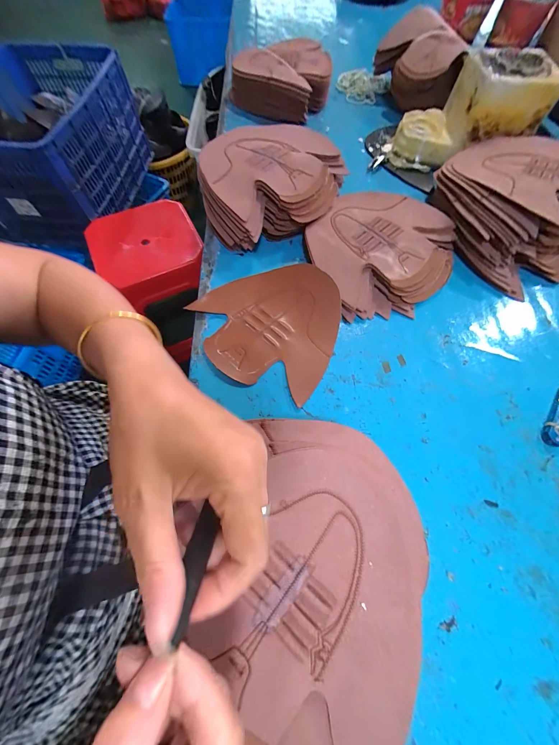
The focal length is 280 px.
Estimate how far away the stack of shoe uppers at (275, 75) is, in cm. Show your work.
Opposite edges: (231, 79), (330, 79)
Actual span ≈ 19.9 cm
Span in pixels = 330 − 231 = 99 px
Depth = focal length × actual span ÷ span in pixels = 280 × 19.9 ÷ 99 = 56.3 cm
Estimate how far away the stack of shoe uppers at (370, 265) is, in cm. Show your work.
Opposite edges: (303, 237), (455, 237)
Actual span ≈ 20.0 cm
Span in pixels = 455 − 303 = 152 px
Depth = focal length × actual span ÷ span in pixels = 280 × 20.0 ÷ 152 = 36.8 cm
